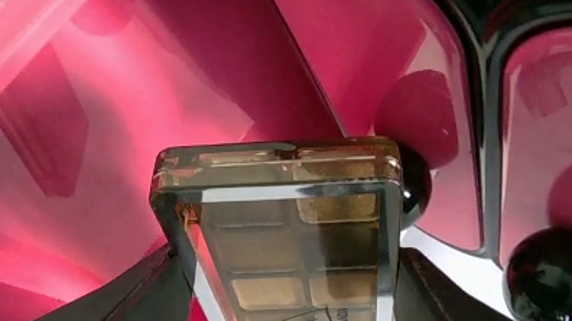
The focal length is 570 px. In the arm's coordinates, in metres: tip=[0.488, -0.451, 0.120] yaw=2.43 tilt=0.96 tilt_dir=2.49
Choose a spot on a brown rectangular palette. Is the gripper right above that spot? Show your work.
Brown rectangular palette: at (295, 288)
Going straight down, the gripper lands at: (292, 256)
Gap right in the picture ≈ -0.005 m
Gap up in the picture ≈ -0.005 m
Picture right, in the arm's axes = (cos(yaw), sin(yaw)) = (cos(2.43), sin(2.43)) = (-0.757, 0.653)
Picture up, in the arm's axes = (-sin(yaw), cos(yaw)) = (-0.653, -0.757)
Move = gap right · picture right + gap up · picture up = -0.005 · (-0.757, 0.653) + (-0.005) · (-0.653, -0.757) = (0.007, 0.001) m
Goal = tip + move = (0.488, -0.451) + (0.007, 0.001) = (0.495, -0.450) m
Length of the move = √(0.007² + 0.001²) = 0.007 m
Lined up (within 0.02 m)? 0.007 < 0.02, so yes
